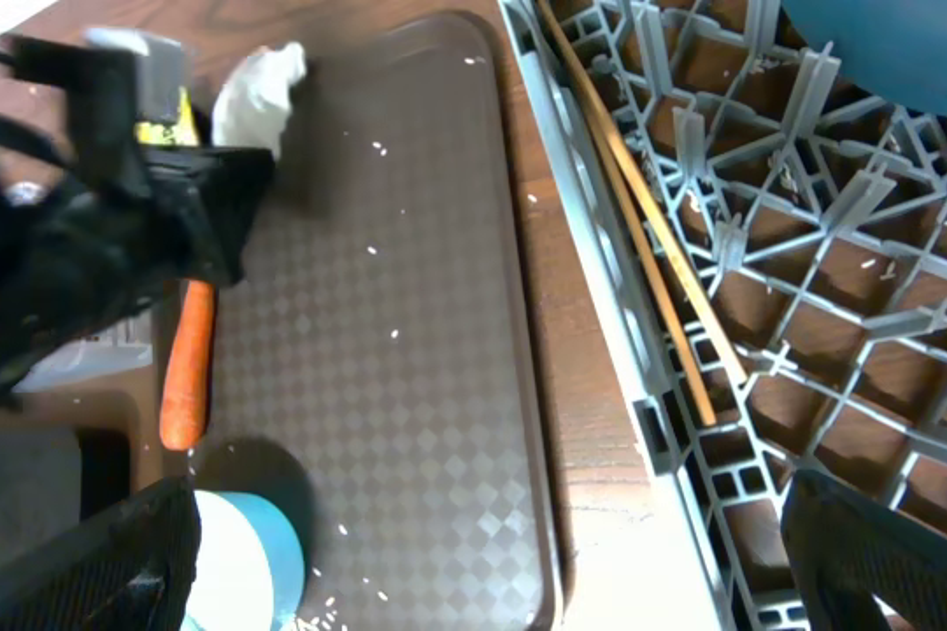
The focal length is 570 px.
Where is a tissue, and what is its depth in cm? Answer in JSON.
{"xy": [258, 88], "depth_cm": 40.7}
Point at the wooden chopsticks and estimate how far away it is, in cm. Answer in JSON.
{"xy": [640, 230], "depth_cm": 30.3}
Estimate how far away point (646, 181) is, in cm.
31.3
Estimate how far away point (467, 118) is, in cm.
37.0
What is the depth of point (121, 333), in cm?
41.9
